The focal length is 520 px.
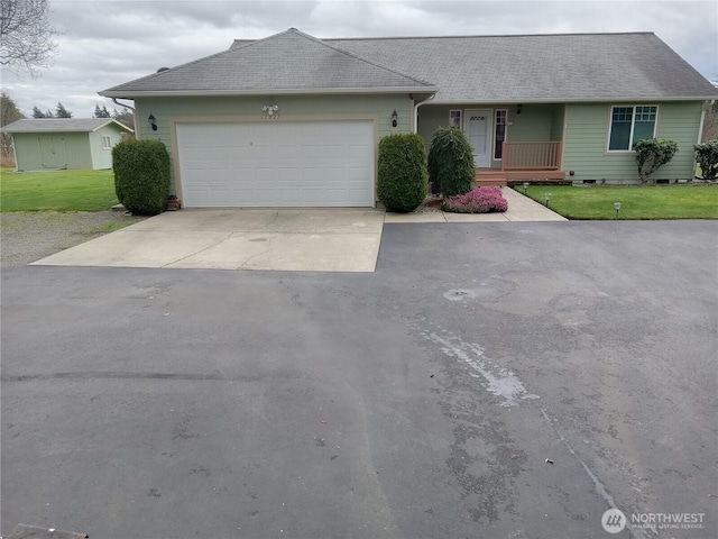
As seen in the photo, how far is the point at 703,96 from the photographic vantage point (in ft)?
52.3

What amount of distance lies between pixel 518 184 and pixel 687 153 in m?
5.65

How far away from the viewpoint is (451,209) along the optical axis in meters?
12.6

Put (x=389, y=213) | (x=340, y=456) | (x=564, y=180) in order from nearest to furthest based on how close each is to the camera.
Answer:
(x=340, y=456), (x=389, y=213), (x=564, y=180)

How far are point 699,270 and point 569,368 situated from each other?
14.7 feet

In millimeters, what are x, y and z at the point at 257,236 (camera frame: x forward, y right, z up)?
(10203, -2006, 654)

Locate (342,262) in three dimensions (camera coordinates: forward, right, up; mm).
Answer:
(8219, -259, 116)

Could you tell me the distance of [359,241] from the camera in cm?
960

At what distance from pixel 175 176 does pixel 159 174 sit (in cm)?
81

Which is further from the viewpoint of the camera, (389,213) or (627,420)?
(389,213)

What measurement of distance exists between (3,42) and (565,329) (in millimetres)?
24307

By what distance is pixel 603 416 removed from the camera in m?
3.72

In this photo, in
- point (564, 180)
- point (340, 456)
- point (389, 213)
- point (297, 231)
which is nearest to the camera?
point (340, 456)

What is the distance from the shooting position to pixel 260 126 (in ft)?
42.7

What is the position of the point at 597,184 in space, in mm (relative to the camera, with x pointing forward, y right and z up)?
(17016, 7854, 2790)

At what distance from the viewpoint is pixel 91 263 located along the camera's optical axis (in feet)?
27.4

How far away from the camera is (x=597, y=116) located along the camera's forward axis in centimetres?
1673

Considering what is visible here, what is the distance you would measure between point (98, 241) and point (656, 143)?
628 inches

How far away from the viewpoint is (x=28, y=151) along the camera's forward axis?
34750 millimetres

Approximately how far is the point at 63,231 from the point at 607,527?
38.6 feet

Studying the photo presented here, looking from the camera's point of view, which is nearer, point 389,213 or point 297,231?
point 297,231

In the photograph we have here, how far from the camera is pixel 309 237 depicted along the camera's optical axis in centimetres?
1004

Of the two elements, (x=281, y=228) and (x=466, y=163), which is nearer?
(x=281, y=228)
